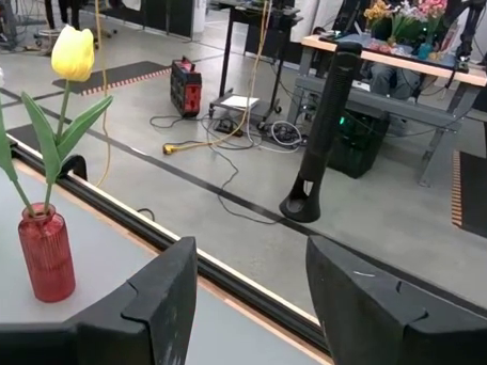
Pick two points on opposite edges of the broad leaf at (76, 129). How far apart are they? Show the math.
Physical size ~ 7.2 cm
Edges: (58, 152), (102, 99)
Size in the image = sqrt((102 - 58)**2 + (152 - 99)**2) = 69 px
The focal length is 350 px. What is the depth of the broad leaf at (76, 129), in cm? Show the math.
Distance from the camera = focal length * physical size / size in the image = 350 * 7.2 / 69 = 36.5 cm
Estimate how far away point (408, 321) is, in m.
0.06
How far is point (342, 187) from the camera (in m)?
2.57
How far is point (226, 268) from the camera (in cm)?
52.8
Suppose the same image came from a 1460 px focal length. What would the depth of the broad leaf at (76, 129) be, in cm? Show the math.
Distance from the camera = focal length * physical size / size in the image = 1460 * 7.2 / 69 = 152.3 cm
